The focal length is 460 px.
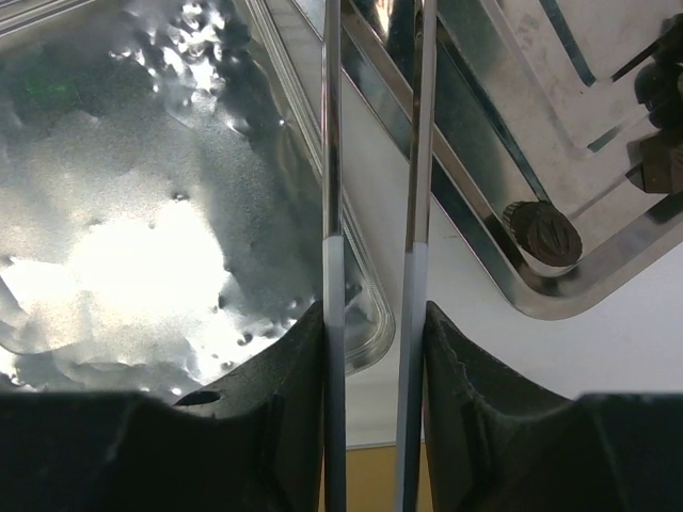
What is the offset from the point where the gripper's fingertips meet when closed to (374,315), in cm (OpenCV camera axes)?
(0.5, 1.1, 7.1)

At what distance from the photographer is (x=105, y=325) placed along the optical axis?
0.209 metres

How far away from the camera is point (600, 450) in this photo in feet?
0.098

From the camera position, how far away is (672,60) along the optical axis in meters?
0.195

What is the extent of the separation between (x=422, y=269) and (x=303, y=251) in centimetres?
9.3

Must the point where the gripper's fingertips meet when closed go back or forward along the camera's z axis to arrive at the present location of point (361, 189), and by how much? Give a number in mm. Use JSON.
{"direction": "forward", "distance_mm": 54}

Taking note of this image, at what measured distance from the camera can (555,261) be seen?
208 mm

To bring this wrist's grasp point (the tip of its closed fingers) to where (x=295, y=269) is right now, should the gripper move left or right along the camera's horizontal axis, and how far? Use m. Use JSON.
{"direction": "left", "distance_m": 0.031}

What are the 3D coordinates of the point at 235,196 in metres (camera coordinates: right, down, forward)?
(-0.044, -0.025, 0.197)

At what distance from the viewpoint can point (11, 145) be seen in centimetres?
18.4

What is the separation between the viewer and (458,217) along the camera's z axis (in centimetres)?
20.0

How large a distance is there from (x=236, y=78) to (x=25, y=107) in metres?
0.077

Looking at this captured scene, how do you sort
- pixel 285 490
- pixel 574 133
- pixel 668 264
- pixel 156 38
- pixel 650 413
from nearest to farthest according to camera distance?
pixel 650 413 < pixel 285 490 < pixel 156 38 < pixel 574 133 < pixel 668 264

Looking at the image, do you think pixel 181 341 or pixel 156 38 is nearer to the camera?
pixel 156 38

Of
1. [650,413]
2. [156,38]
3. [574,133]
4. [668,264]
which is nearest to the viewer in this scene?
[650,413]

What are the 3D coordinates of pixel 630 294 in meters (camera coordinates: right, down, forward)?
(0.153, 0.021, 0.232)

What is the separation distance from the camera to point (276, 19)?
17.9cm

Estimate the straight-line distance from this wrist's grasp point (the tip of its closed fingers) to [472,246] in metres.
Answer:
0.077

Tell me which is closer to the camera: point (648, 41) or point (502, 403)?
point (502, 403)

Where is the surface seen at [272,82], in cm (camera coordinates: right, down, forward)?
(-2.7, -6.8, 18.4)

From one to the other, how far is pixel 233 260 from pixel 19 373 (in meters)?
0.107

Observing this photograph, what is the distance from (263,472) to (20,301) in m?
0.192

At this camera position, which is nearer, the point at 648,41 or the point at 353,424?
the point at 648,41

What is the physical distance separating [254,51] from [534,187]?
0.441 feet

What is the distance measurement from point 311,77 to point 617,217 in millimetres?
160

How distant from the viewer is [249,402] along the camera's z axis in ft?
0.227

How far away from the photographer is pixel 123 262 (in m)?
0.201
